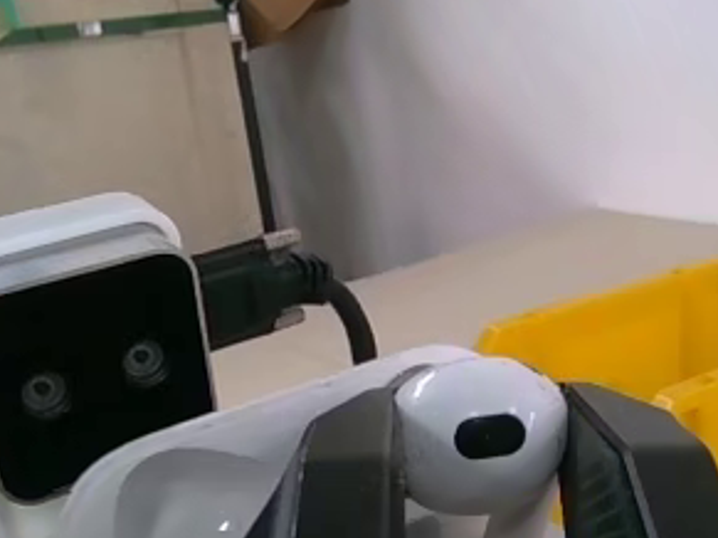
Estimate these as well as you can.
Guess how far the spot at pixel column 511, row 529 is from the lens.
102 millimetres
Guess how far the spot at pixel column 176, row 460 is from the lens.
115 millimetres
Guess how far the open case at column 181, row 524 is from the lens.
115 millimetres
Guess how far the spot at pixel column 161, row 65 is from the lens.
1132 millimetres
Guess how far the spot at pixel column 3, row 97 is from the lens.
1058 millimetres
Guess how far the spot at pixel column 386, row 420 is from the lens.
85 millimetres
